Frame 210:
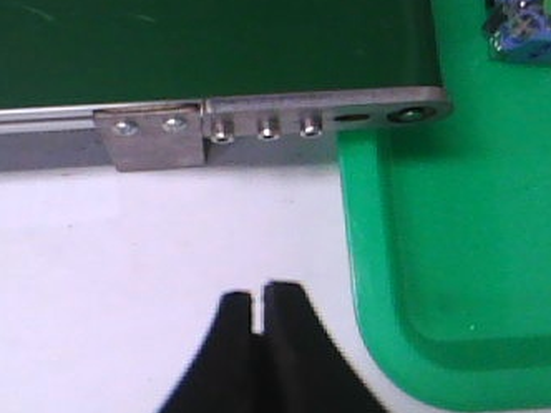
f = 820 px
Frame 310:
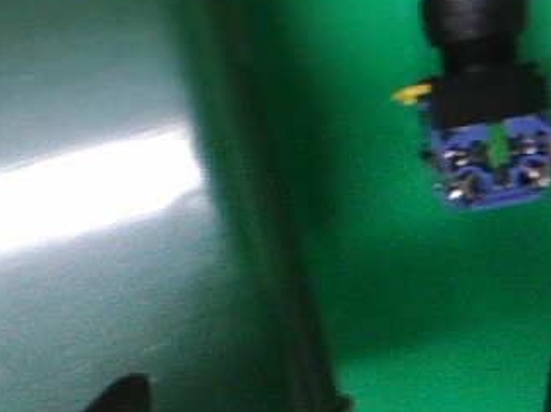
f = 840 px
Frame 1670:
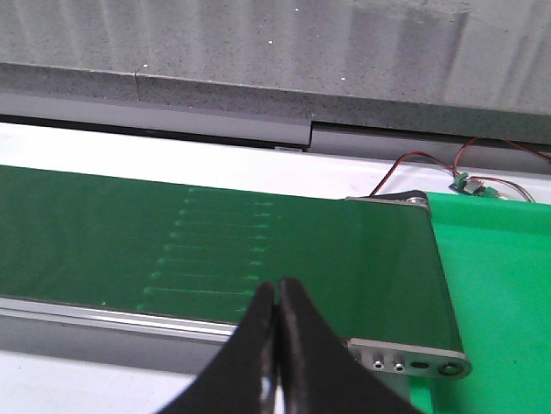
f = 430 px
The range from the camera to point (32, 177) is 409 mm.
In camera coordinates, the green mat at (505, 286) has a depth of 413 mm.
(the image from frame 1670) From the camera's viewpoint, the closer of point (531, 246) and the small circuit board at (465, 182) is point (531, 246).
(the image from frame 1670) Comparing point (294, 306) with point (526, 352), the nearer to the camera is point (294, 306).
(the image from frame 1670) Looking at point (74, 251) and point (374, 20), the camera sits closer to point (74, 251).
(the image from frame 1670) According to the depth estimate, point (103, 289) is 314 mm from the camera.
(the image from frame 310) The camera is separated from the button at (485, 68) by 219 mm.
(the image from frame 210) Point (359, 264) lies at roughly 286 mm from the camera.
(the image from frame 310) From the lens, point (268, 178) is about 193 mm away.
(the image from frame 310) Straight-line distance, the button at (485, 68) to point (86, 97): 102 mm.
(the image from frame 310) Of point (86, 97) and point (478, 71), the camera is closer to point (86, 97).
